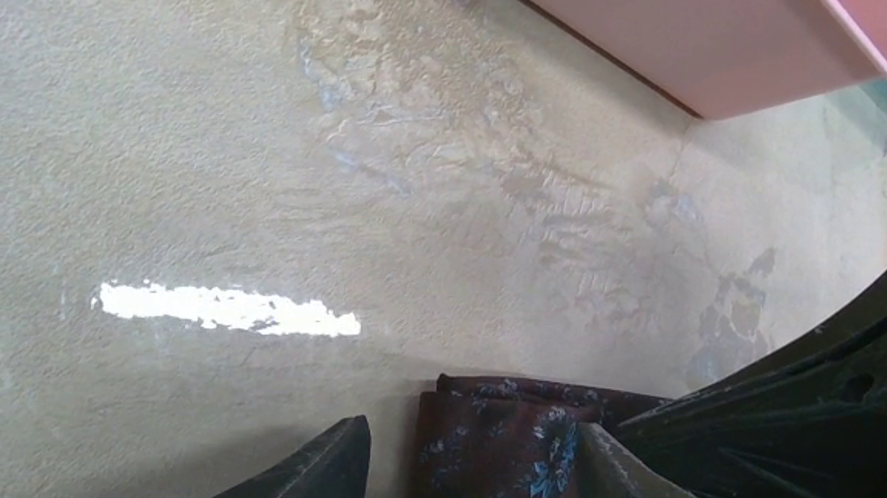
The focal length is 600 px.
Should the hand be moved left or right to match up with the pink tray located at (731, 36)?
Right for the pink tray located at (731, 36).

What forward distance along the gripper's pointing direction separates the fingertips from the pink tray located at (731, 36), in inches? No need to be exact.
6in forward.

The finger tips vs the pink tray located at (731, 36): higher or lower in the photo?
In the photo, the finger tips appear lower than the pink tray located at (731, 36).

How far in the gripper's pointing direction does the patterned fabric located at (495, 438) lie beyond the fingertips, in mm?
Around 8mm forward.

